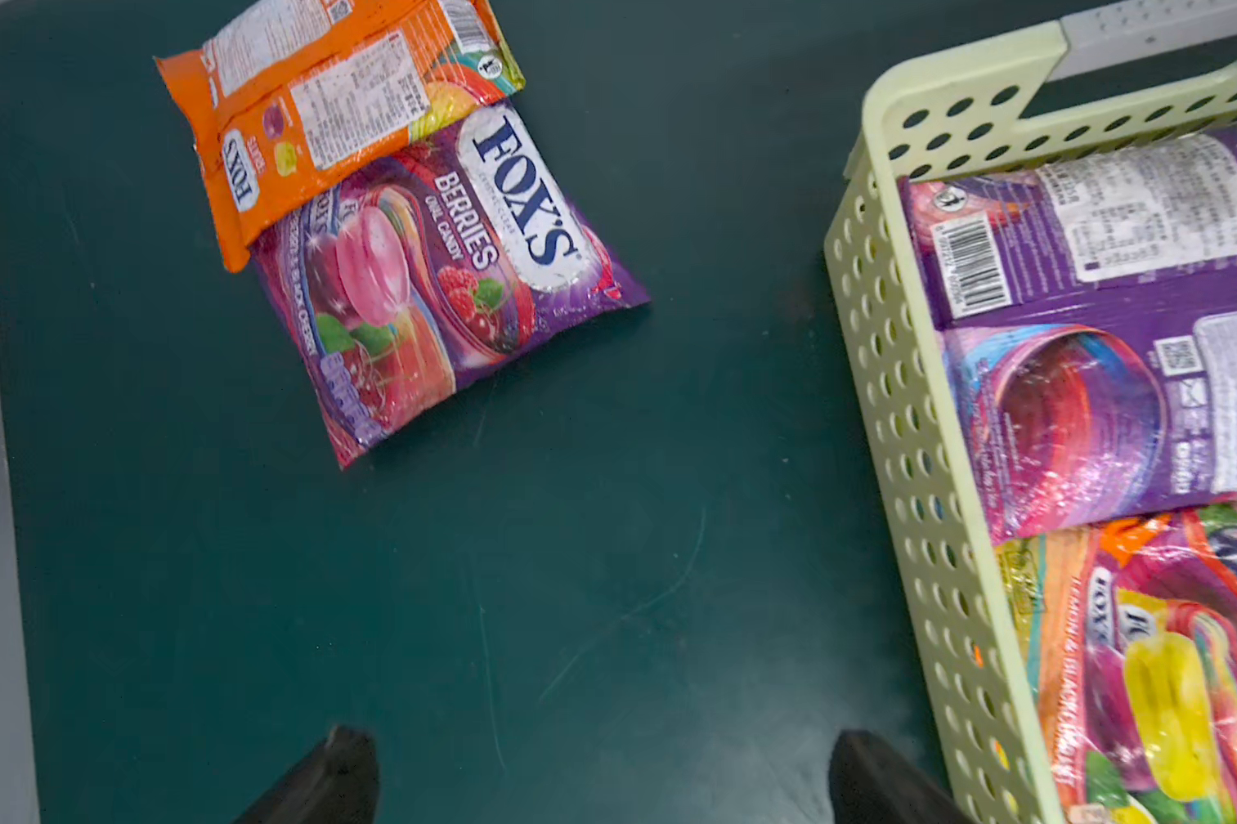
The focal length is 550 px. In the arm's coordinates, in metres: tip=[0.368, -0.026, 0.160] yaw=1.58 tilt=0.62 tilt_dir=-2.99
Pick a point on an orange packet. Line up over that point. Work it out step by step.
Orange packet: pixel (336, 105)
Spot straight below the gripper: (638, 628)
Gap right in the image ≈ -0.136 m
Gap up in the image ≈ 0.223 m
Image right, in the arm's axes = (cos(yaw), sin(yaw)) = (cos(1.58), sin(1.58)) = (-0.009, 1.000)
Image up, in the arm's axes = (-sin(yaw), cos(yaw)) = (-1.000, -0.009)
Move = gap right × image right + gap up × image up = -0.136 × (-0.009, 1.000) + 0.223 × (-1.000, -0.009) = (-0.222, -0.138) m
New position = tip + move = (0.368, -0.026) + (-0.222, -0.138) = (0.146, -0.164) m
Length of the move = √((-0.222)² + (-0.138)²) = 0.261 m
Lined up before the move (within 0.02 m)? 0.261 ≥ 0.02, so no
